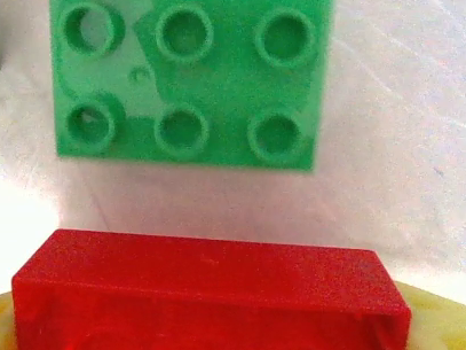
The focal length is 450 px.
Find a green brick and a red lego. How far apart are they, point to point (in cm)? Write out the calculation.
Green brick: pixel (175, 75), depth ≈ 7.7 cm
Red lego: pixel (135, 323), depth ≈ 7.2 cm
Difference across the image ≈ 4.1 cm
Depth difference = 7.7 − 7.2 = 0.5 cm
Straight-line distance = √(difference across the image² + depth difference²) = √(4.1² + 0.5²) = 4.1 cm
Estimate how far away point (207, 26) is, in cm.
7.1
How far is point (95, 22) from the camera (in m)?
0.076
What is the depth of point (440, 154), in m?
0.098
